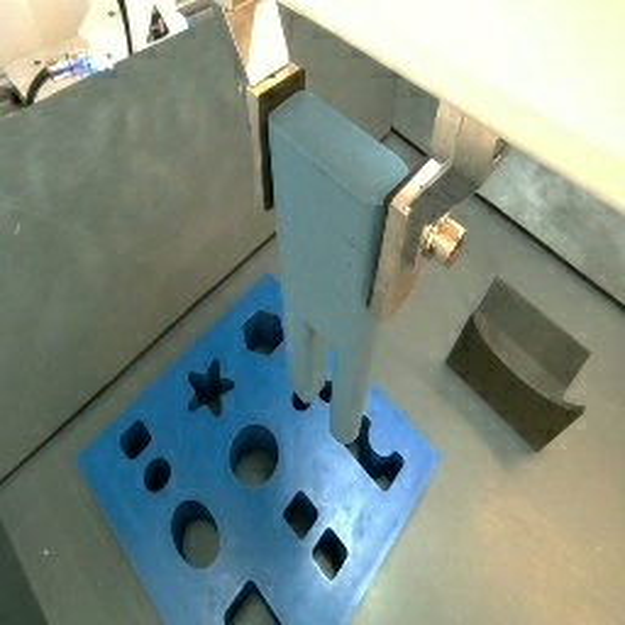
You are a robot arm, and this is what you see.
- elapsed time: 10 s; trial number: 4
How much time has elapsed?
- The elapsed time is 10 s.
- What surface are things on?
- A smooth grey surface
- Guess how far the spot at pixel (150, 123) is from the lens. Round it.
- Roughly 0.41 m.
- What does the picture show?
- A gripper is holding a two-pronged blue-grey piece over a blue board with variously shaped cutouts.
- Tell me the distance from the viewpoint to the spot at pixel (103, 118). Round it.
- Roughly 0.38 m.
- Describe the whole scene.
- A metal gripper holds a blue-grey block with two prongs above a blue board full of shaped holes. A dark block with a curved face lies to the right on a grey surface. Grey panels stand around the area, and some white equipment with a cable is visible at the top left.
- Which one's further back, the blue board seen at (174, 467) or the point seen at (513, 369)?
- The point seen at (513, 369).
